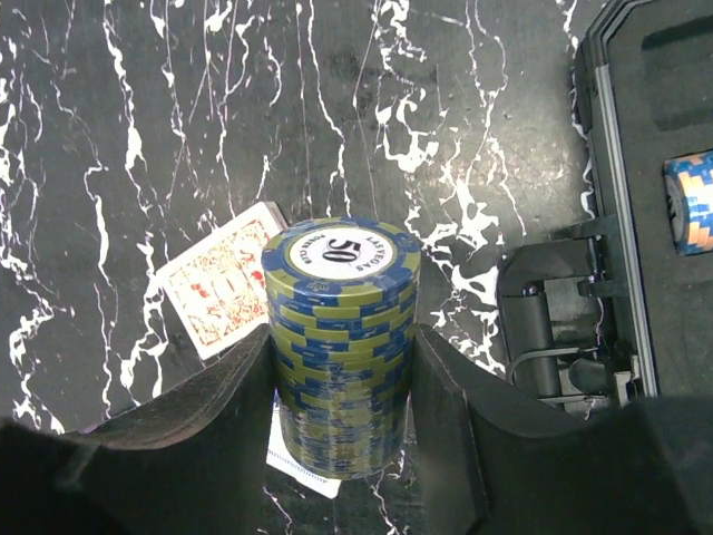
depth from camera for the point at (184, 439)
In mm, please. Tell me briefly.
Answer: Somewhere near 65 mm.
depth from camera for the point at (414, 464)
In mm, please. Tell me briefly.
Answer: Somewhere near 297 mm.
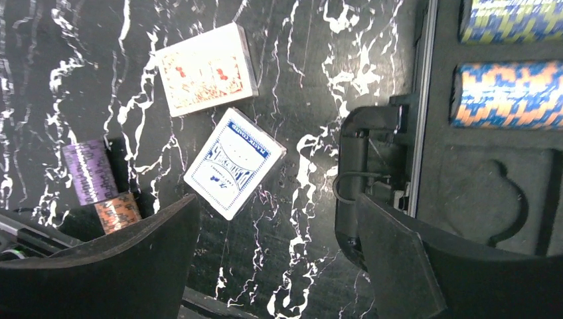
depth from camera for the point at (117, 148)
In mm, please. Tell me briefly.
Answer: Somewhere near 339 mm.
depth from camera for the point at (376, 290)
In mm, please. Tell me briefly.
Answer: Somewhere near 120 mm.
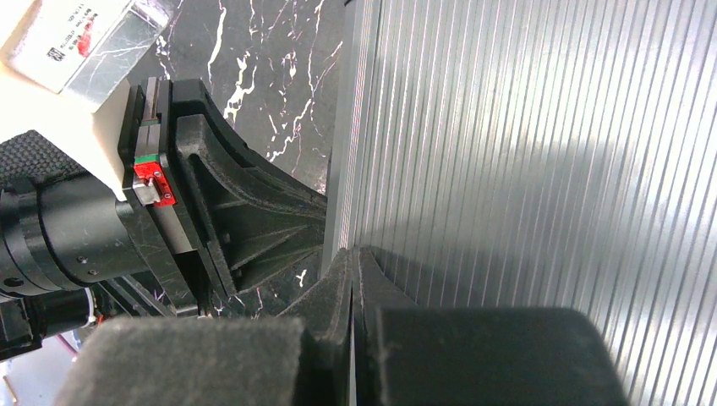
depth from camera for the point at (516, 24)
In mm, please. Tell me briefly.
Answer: Somewhere near 120 mm.
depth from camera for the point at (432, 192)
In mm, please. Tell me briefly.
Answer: Somewhere near 139 mm.
